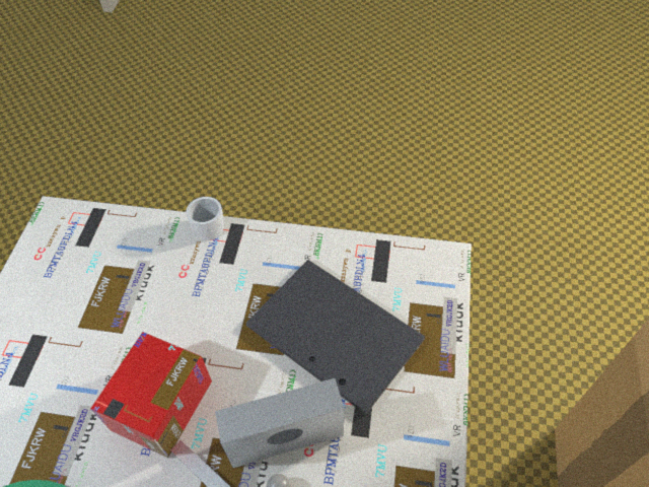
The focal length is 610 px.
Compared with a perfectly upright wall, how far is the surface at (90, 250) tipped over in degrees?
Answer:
Around 90 degrees
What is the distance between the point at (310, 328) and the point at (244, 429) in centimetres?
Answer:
Around 20 cm
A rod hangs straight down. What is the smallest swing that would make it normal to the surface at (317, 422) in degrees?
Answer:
Around 90 degrees
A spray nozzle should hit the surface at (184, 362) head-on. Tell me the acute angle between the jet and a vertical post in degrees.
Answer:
Around 0 degrees
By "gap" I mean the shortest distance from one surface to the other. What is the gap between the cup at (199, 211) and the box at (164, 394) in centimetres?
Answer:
Around 20 cm
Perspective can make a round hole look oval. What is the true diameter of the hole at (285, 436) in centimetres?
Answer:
Around 4 cm
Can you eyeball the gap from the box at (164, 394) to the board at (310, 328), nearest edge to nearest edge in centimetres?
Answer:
Around 9 cm
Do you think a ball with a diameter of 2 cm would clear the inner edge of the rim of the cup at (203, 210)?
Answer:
Yes
